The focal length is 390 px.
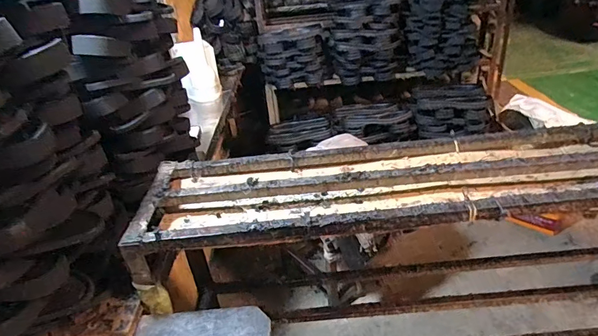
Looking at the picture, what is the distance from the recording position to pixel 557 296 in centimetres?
77.9

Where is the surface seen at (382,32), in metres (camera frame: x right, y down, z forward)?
(0.381, -0.615, 1.780)

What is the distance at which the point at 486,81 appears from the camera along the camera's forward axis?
2.489 meters

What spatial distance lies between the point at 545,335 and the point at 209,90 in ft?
3.955

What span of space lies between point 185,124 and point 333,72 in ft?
3.661

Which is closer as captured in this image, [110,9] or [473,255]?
[110,9]

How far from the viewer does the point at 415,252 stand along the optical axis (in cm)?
165.8

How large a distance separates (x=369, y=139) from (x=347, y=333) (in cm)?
75.7

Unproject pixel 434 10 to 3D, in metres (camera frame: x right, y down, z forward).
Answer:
(0.597, -0.696, 1.727)

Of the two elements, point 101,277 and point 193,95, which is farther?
point 193,95

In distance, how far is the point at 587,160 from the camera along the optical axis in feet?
2.021

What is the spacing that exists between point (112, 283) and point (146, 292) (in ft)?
0.267

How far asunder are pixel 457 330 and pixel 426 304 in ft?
2.199

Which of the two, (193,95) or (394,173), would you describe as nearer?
(394,173)

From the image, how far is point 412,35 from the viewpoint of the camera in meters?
1.828

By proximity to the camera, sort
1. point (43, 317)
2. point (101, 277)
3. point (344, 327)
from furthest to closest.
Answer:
point (344, 327)
point (101, 277)
point (43, 317)

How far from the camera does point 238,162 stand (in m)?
0.709

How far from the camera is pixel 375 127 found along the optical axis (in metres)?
1.615

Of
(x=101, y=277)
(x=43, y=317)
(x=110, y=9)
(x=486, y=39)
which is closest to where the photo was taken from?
(x=43, y=317)

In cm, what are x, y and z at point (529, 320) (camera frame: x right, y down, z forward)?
(77.0, 51.2, 131.0)

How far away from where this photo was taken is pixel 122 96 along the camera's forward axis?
0.726 meters

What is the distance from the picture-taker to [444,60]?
1.887 metres

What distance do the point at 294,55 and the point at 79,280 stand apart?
4.803ft
